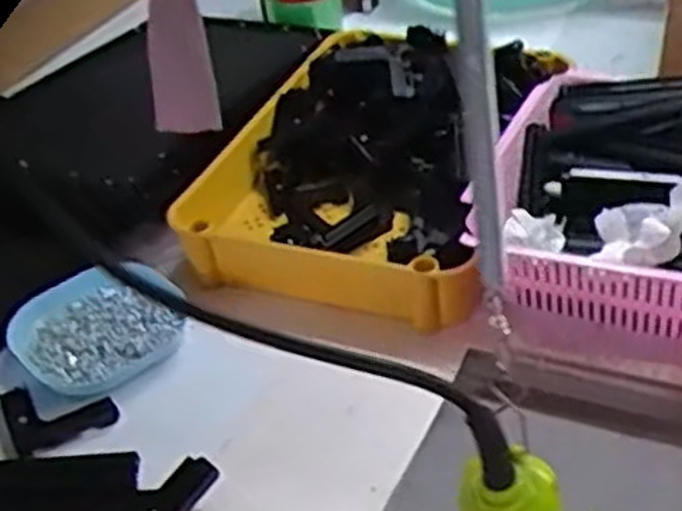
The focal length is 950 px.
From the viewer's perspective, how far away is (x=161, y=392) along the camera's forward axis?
0.724m

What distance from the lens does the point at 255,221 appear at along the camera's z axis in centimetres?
90.6

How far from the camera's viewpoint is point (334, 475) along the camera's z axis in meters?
0.641

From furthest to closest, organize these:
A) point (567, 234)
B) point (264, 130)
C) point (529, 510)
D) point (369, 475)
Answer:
point (264, 130) > point (567, 234) > point (369, 475) > point (529, 510)

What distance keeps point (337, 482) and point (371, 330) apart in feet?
0.512

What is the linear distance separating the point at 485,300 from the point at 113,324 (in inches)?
12.08

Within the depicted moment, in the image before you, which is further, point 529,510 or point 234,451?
point 234,451

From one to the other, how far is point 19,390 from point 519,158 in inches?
17.44

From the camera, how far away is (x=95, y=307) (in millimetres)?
806

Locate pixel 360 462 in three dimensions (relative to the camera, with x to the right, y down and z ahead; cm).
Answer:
(1.3, 14.0, 64.3)

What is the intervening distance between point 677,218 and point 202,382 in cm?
37.8

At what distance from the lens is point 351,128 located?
91.7cm

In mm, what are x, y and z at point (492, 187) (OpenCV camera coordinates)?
(44, -19, 272)

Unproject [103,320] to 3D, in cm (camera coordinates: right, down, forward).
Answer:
(-19.7, 5.4, 79.9)

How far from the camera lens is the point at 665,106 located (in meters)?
0.799

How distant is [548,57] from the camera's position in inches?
39.15

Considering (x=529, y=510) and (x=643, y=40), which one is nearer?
(x=529, y=510)

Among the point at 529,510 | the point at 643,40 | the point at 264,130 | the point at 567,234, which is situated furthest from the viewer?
the point at 643,40

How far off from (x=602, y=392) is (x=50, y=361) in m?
0.430

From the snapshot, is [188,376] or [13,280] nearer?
[188,376]

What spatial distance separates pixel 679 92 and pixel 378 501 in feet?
1.425

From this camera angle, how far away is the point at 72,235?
3.088 feet

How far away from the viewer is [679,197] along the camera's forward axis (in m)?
0.704
